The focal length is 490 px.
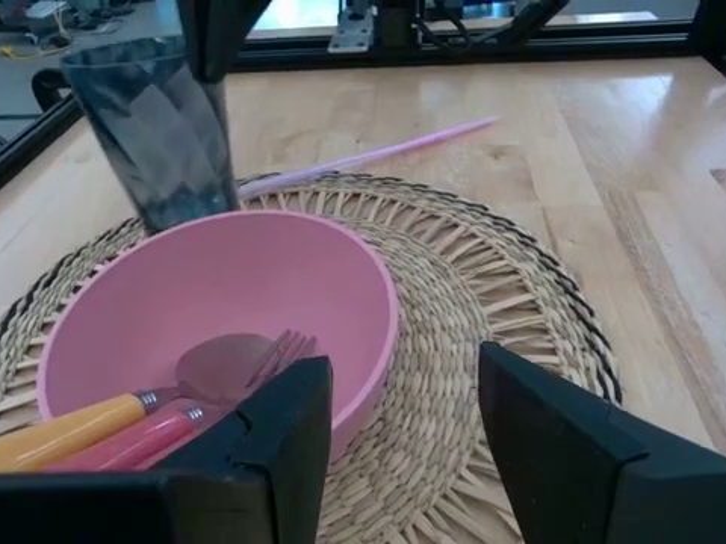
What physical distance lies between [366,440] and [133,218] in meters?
0.271

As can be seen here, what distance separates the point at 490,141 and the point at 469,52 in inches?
7.71

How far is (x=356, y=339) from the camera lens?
23.9 centimetres

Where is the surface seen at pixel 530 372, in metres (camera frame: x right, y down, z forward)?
(0.030, 0.018, 0.089)

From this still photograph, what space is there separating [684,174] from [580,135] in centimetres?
9.4

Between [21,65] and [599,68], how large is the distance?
380.5 centimetres

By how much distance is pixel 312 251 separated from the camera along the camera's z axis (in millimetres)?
251

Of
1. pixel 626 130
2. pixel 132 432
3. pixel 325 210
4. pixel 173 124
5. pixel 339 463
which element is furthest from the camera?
pixel 626 130

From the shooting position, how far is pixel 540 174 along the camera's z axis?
15.92 inches

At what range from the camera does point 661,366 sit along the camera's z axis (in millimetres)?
261

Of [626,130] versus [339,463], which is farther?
[626,130]

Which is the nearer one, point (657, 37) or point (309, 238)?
point (309, 238)

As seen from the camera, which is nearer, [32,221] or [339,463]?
[339,463]

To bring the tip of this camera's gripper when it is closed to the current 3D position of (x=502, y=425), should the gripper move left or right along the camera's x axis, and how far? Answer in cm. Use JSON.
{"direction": "right", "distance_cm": 1.8}

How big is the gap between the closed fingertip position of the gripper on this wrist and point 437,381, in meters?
0.155

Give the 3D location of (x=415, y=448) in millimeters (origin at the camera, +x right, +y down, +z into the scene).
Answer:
(24, 83, 230)

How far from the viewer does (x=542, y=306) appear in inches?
11.52

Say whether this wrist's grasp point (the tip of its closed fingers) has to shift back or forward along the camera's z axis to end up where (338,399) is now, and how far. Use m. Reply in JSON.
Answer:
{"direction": "forward", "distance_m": 0.121}

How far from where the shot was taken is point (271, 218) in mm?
253

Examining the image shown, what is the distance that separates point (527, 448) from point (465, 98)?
0.490 m

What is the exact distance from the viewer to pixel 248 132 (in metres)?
0.493

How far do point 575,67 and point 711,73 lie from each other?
5.38 inches

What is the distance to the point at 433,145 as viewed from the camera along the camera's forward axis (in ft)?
1.472

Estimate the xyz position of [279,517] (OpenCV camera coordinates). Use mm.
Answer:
(-11, 33, 64)

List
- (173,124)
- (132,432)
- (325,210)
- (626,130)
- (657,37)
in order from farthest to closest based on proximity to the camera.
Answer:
1. (657,37)
2. (626,130)
3. (325,210)
4. (173,124)
5. (132,432)

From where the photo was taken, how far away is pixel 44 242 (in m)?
0.376

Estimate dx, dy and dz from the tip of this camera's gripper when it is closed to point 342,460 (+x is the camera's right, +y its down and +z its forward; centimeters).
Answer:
(-1.8, 6.8, 11.9)
